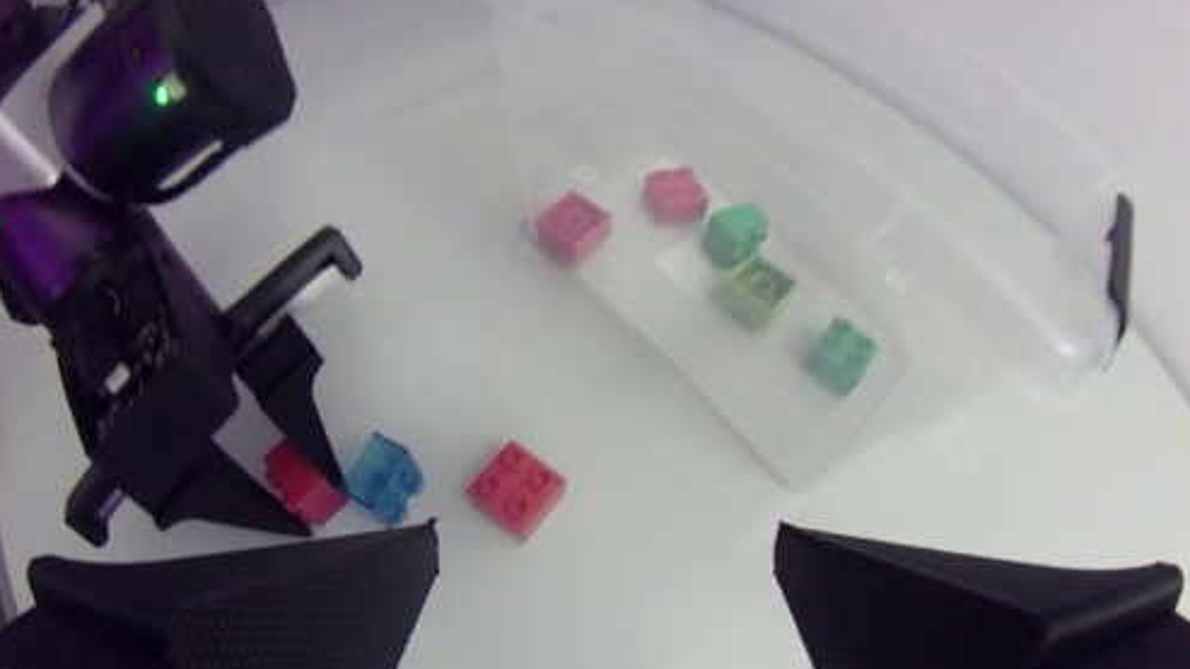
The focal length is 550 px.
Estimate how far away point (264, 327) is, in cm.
17.6
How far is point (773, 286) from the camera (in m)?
0.187
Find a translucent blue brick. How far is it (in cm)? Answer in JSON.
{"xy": [385, 481], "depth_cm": 21.6}
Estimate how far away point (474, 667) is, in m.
0.212
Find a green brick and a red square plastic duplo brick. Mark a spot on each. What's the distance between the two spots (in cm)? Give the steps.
Green brick: pixel (841, 356), depth ≈ 18.0 cm
Red square plastic duplo brick: pixel (520, 486), depth ≈ 23.3 cm
Difference in the image plane ≈ 13.1 cm
Depth difference = 23.3 - 18.0 = 5.3 cm
Straight-line distance = sqrt(difference in the image plane^2 + depth difference^2) = sqrt(13.1^2 + 5.3^2) = 14.1 cm
